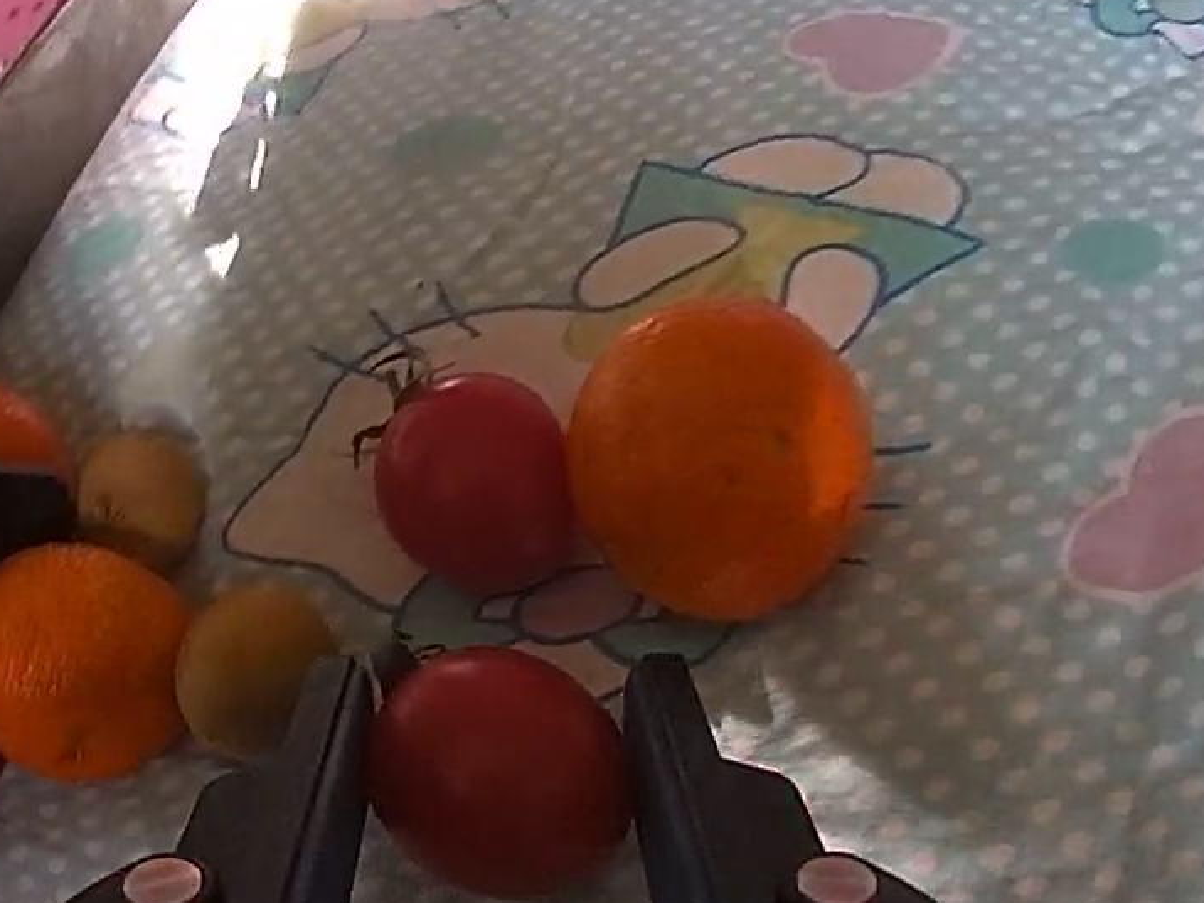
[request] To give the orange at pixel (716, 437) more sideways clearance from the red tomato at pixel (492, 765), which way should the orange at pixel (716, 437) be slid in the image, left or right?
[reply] Right.
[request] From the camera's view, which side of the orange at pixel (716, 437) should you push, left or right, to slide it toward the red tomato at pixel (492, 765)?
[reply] Right.
